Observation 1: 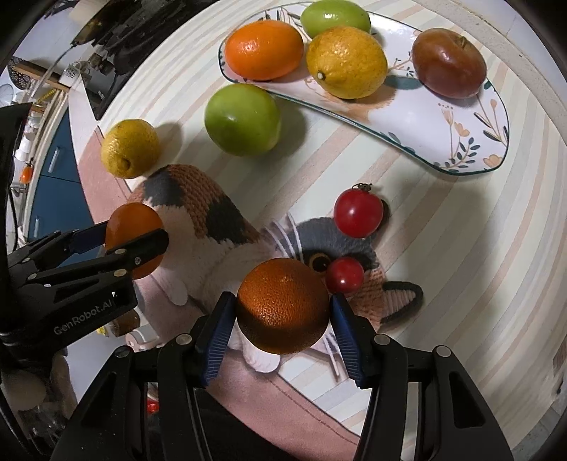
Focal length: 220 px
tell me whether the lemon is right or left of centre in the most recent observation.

left

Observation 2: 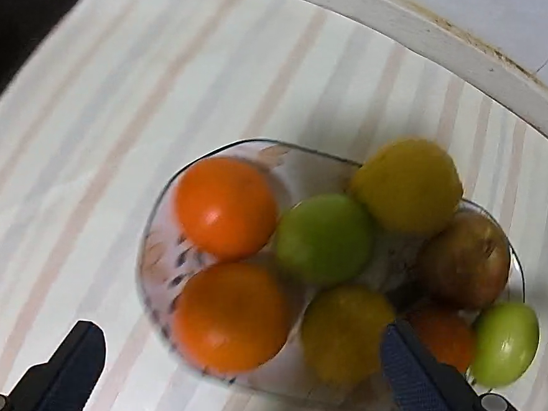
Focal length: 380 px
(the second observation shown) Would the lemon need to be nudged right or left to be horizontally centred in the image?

left

